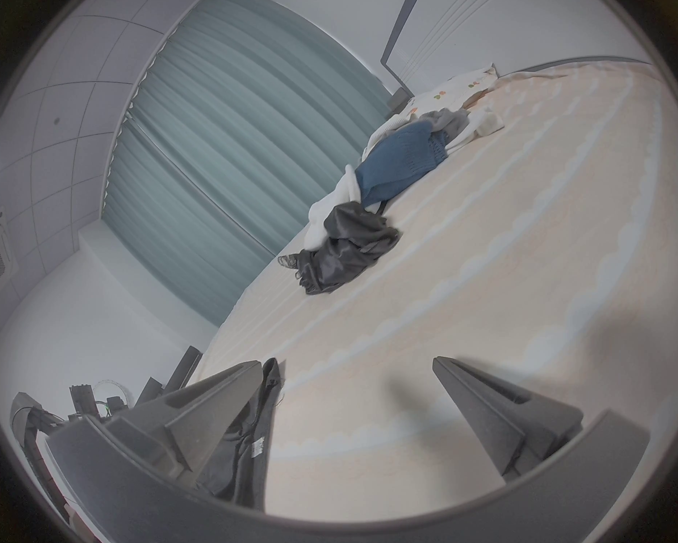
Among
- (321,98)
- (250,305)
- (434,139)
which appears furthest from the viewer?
(321,98)

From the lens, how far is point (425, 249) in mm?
180

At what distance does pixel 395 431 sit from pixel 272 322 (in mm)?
356

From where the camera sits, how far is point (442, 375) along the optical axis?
0.258ft

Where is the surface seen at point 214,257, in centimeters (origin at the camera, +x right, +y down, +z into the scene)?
(-133.5, -14.6, 179.6)

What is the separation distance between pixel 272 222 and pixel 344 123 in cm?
101.5

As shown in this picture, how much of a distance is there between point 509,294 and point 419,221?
0.504 feet

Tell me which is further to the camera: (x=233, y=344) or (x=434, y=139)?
(x=233, y=344)

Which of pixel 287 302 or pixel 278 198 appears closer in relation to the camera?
pixel 287 302

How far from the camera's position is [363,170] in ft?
1.00

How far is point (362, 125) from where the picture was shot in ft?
3.90

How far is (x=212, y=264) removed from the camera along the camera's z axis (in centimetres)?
184.3

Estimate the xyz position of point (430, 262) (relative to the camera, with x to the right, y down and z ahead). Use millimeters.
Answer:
(84, -8, 163)

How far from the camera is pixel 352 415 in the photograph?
4.55 inches

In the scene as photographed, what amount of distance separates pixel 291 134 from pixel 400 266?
5.026 ft

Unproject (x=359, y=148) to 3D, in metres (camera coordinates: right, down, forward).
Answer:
(0.152, -0.945, 1.279)

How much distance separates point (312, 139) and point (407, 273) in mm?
1497

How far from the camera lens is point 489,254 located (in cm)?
11.7

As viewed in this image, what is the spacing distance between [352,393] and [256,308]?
58.4cm

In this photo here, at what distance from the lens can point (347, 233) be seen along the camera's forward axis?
0.787 ft

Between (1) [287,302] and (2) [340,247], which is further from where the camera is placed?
(1) [287,302]

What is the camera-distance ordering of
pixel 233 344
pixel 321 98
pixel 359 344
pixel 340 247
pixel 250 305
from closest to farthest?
1. pixel 359 344
2. pixel 340 247
3. pixel 233 344
4. pixel 250 305
5. pixel 321 98

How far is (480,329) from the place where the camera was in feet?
0.30
